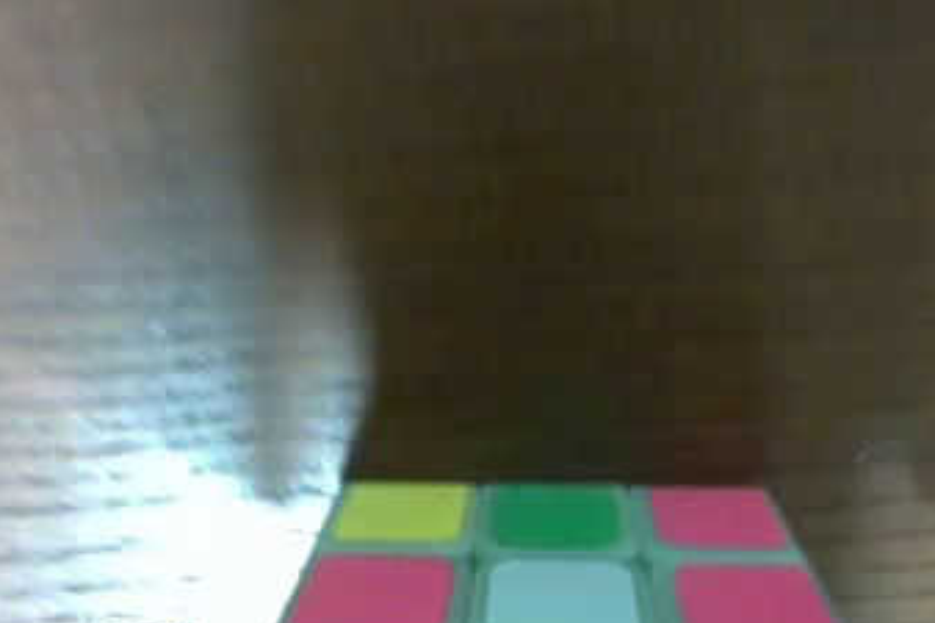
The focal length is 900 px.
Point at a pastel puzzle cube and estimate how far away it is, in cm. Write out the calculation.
Pixel: (560, 610)
Edges: (471, 610), (654, 613)
Apparent span = √((654 − 471)² + (613 − 610)²) = 183 px
True span ≈ 1.8 cm
Distance from the camera = focal length × true span ÷ apparent span = 900 × 1.8 ÷ 183 = 8.9 cm
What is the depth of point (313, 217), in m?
0.11
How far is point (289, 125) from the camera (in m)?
0.10
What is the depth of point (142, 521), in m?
0.12
